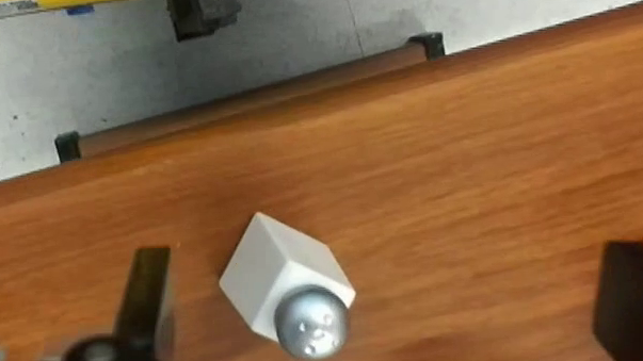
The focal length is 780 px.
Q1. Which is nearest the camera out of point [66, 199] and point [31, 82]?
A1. point [66, 199]

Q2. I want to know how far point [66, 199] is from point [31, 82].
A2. around 77.6 cm

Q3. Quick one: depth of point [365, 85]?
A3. around 34.5 cm

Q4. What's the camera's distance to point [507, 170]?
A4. around 35.8 cm

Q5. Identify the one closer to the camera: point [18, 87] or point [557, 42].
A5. point [557, 42]

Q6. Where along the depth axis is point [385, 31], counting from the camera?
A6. around 109.6 cm

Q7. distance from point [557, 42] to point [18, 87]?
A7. around 84.0 cm

